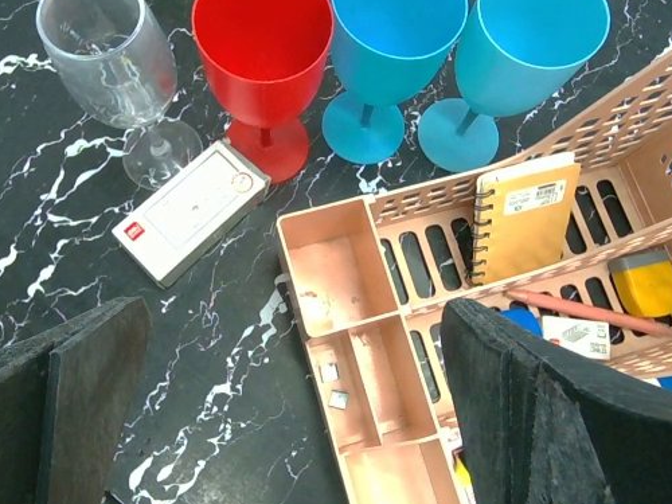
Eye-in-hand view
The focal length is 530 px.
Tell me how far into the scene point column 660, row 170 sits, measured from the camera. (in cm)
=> 43.7 cm
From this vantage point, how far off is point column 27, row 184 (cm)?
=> 43.3 cm
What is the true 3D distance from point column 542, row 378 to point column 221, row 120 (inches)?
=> 16.6 in
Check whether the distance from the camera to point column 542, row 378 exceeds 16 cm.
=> No
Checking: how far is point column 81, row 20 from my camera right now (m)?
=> 0.302 m
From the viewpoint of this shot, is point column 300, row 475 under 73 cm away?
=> Yes
